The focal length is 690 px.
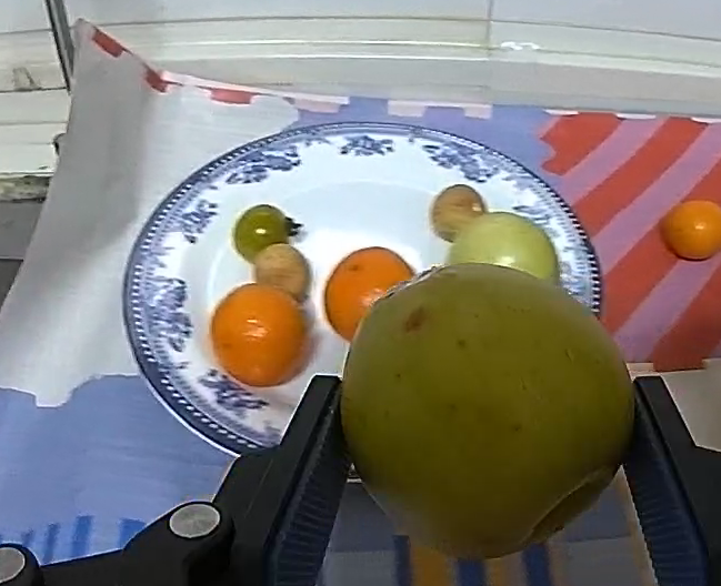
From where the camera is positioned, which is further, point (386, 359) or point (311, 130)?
point (311, 130)

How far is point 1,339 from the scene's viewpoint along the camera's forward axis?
0.30 m

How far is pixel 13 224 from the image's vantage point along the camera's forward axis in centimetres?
37.9

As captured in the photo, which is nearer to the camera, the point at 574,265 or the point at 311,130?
the point at 574,265

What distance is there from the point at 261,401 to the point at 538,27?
0.27 metres

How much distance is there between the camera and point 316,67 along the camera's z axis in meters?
0.39

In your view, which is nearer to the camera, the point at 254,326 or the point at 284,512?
the point at 284,512

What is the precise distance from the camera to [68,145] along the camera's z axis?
0.30m

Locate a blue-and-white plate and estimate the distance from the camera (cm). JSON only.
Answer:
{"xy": [183, 264], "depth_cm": 31.7}

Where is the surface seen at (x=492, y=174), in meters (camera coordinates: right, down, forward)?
(0.070, -0.063, 0.356)

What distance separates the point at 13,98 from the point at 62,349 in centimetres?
21.2

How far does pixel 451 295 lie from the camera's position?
0.10 m

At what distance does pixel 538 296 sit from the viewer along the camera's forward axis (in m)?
0.10

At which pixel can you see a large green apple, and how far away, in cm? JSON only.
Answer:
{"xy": [487, 408], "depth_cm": 9.3}

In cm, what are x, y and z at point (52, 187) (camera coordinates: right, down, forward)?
(-14.6, -4.5, 29.5)

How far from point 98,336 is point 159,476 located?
0.08 metres

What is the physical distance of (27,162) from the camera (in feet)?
1.30

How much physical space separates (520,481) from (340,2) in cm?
34.3

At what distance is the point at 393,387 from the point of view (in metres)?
0.10
